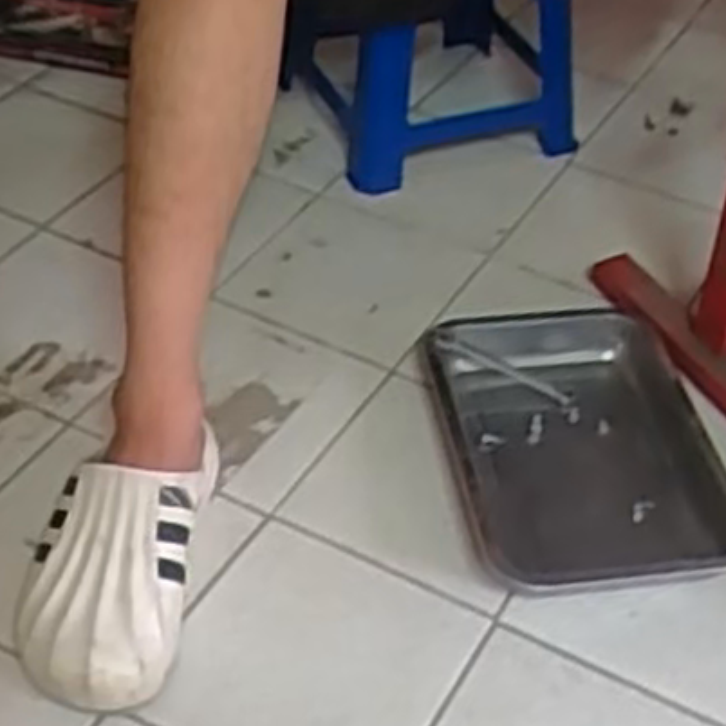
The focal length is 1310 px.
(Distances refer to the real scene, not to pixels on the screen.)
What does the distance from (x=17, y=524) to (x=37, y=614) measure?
0.129m

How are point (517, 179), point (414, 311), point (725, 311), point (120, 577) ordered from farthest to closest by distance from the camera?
point (517, 179)
point (414, 311)
point (725, 311)
point (120, 577)

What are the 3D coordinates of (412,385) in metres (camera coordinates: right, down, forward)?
(0.043, 0.019, 1.121)

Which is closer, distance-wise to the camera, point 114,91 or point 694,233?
point 694,233

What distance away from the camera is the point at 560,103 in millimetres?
1308

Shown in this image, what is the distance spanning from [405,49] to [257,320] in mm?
302

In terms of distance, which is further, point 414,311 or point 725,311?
point 414,311

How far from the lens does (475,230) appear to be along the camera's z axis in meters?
1.262

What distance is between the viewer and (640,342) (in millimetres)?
1121

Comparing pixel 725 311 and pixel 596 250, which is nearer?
pixel 725 311

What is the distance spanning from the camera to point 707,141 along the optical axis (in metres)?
1.359

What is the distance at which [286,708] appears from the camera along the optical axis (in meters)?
0.898

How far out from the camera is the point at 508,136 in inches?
52.30

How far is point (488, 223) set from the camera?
126.7cm

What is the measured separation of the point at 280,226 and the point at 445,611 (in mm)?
462

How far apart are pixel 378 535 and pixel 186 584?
0.510 feet

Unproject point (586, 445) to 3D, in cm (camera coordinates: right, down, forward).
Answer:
(18.4, 6.8, 107.4)

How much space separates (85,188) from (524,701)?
674mm

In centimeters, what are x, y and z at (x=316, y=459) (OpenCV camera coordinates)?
(-3.6, 7.7, 105.0)

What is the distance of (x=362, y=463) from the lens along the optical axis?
1.058 m

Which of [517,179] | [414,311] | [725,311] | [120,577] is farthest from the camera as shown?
[517,179]

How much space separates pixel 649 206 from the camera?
126.8 cm

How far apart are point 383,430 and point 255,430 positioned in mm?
105
